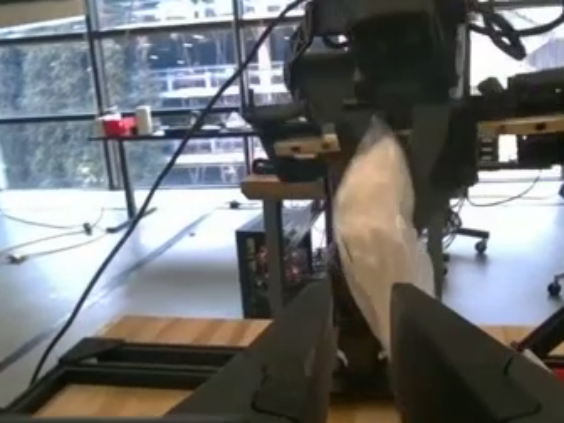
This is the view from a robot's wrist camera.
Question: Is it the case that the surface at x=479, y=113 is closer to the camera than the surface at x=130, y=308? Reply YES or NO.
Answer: YES

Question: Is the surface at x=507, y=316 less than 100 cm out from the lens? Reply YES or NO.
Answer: NO

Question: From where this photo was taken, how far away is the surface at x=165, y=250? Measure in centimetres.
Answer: 390

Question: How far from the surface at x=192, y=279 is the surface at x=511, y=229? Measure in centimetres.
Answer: 216

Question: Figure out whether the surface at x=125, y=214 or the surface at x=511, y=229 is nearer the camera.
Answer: surface at x=511, y=229

